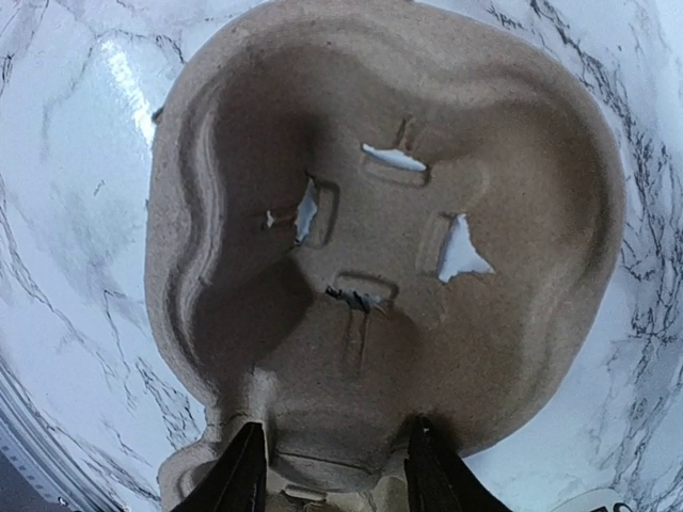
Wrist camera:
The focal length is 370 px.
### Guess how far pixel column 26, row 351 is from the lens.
146 mm

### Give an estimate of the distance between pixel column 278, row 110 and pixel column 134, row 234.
73 mm

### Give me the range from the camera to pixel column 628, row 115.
93 mm

